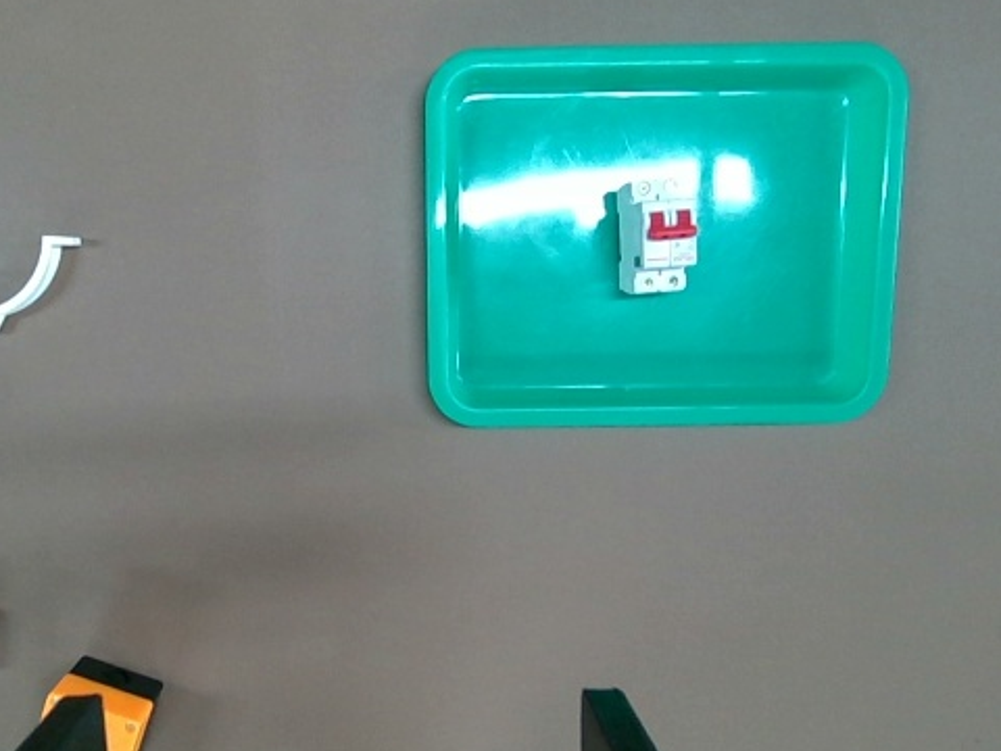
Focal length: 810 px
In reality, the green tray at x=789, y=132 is 33.3 cm wide.
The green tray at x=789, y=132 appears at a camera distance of 58.0 cm.
